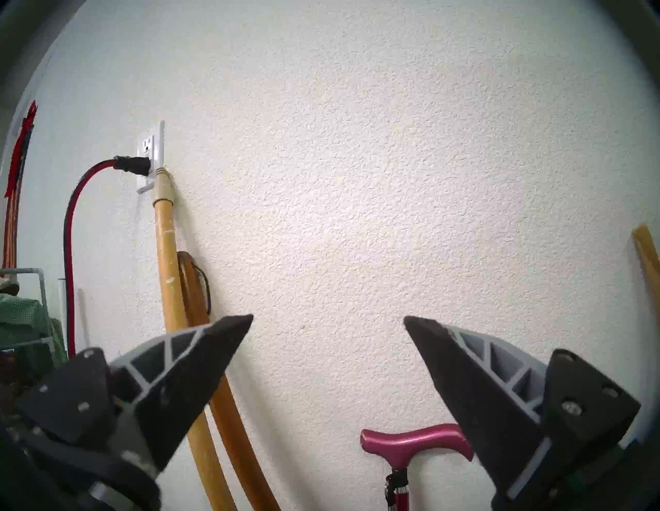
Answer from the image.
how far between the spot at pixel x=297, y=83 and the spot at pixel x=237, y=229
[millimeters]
204 mm
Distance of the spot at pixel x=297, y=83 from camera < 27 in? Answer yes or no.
yes
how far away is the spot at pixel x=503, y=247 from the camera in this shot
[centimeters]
23.0 cm
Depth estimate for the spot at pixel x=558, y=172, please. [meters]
0.212 m
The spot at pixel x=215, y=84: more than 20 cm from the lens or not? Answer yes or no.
yes
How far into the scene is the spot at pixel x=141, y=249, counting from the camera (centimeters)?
38.8 cm
